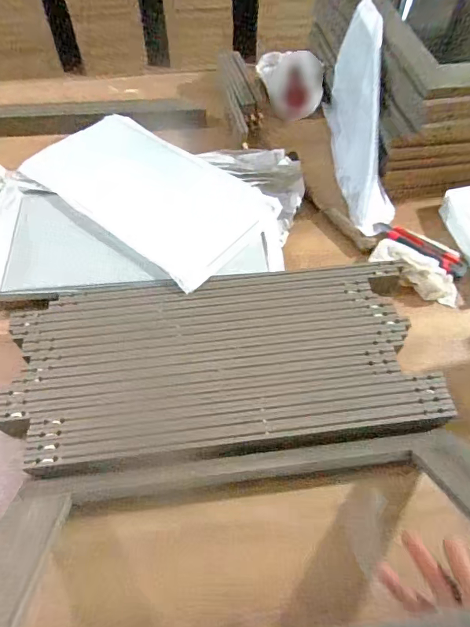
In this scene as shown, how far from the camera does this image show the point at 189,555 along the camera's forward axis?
478mm

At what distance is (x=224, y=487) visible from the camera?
506 mm

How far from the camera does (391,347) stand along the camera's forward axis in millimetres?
579

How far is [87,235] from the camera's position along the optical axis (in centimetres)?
69.1

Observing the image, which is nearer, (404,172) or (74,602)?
(74,602)

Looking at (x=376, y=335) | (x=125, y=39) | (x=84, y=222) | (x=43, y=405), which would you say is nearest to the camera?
(x=43, y=405)

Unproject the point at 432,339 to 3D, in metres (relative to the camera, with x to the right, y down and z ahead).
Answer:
(0.313, 0.042, 0.670)

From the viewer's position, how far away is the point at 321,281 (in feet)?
2.133

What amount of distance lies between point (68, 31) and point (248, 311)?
1979 mm

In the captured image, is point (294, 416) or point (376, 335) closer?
point (294, 416)

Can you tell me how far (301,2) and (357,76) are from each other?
1.303 metres

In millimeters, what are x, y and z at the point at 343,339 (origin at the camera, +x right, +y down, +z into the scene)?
(152, 37, 589)

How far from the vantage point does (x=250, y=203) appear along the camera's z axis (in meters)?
0.736

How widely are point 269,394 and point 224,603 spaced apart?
0.793ft

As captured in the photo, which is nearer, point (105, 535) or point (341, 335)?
point (105, 535)

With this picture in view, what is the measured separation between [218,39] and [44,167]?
154.2 centimetres

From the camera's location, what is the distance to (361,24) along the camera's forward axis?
0.816 m

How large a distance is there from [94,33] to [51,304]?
1.839 m

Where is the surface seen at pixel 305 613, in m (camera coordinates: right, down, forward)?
(0.076, 0.325, 0.443)

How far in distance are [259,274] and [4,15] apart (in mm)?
2121

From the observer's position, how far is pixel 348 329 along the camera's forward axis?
59.8cm

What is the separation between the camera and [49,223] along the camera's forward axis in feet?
2.297

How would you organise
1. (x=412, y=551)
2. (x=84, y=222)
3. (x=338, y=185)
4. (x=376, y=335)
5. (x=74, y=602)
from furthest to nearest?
(x=338, y=185), (x=84, y=222), (x=376, y=335), (x=74, y=602), (x=412, y=551)
